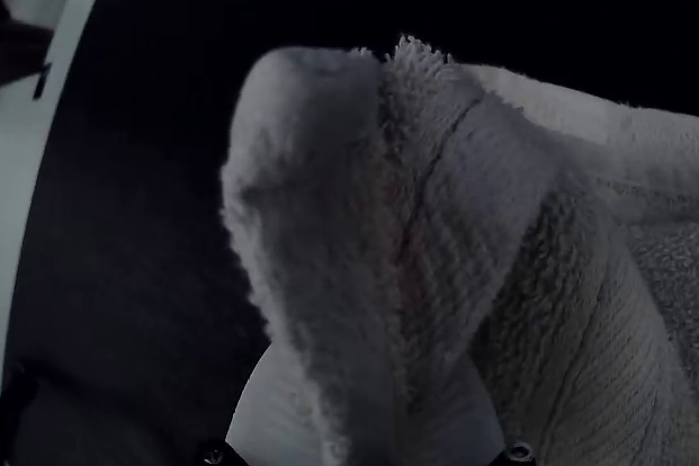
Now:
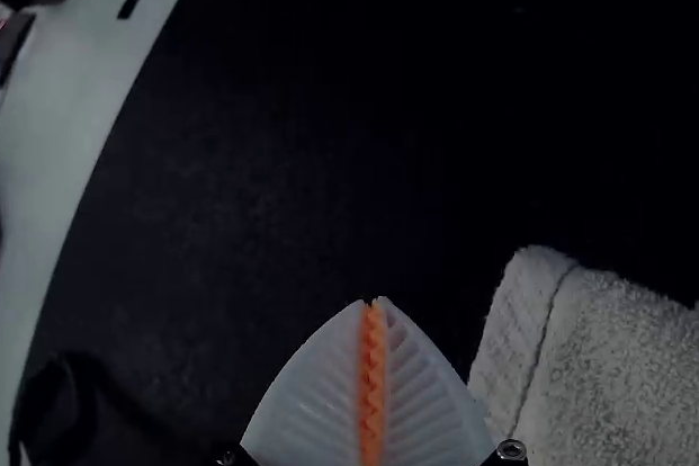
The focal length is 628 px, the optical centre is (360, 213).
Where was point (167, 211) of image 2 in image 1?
[72, 223]
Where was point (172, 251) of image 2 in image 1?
[78, 250]
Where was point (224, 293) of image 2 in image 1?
[109, 263]
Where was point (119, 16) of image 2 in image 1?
[34, 97]
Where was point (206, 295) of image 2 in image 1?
[99, 270]
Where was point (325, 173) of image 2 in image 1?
[158, 156]
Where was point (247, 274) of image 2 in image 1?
[120, 243]
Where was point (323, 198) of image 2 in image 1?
[157, 172]
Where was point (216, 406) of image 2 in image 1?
[112, 348]
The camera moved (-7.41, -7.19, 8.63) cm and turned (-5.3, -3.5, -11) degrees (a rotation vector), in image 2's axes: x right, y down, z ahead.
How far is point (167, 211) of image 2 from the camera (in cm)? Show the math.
Match in image 1: (72, 223)
Lens distortion: too large to triangulate
Depth ≈ 36.0 cm
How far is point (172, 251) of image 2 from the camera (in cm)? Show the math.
Match in image 1: (78, 250)
Lens distortion: too large to triangulate
Depth ≈ 34.3 cm
